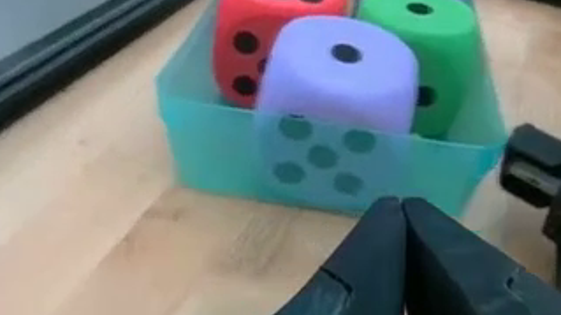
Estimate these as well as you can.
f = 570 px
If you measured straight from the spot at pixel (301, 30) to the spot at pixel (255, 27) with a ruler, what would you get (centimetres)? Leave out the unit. 5.1
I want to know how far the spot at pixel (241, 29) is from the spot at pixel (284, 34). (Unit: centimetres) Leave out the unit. 5.5
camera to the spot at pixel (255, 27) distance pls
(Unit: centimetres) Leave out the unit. 34.4
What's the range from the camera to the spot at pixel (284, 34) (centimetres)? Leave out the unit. 30.1
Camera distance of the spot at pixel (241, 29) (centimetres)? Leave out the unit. 34.8
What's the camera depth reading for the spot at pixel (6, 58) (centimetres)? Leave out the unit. 186.4
